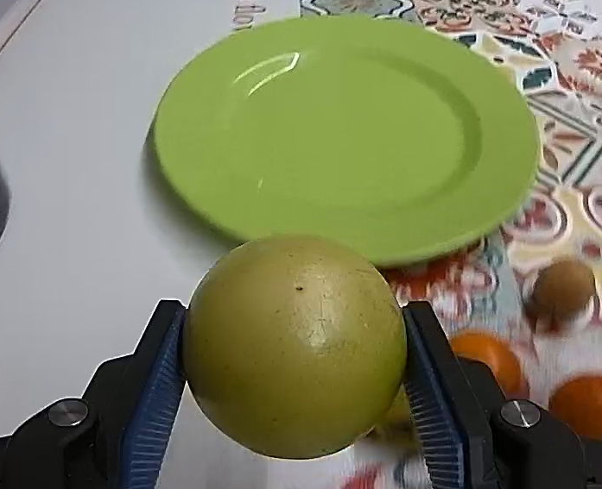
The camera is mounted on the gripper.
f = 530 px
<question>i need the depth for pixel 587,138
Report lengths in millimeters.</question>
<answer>310 mm or so.</answer>
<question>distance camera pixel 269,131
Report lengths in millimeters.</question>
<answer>Estimated at 303 mm.</answer>
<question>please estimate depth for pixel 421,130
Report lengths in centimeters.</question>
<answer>I'd say 30.4 cm.</answer>
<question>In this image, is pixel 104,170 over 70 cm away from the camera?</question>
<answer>No</answer>
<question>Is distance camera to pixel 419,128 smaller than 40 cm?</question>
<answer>Yes</answer>
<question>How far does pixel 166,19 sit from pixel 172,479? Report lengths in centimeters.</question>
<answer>That's roughly 36.4 cm.</answer>
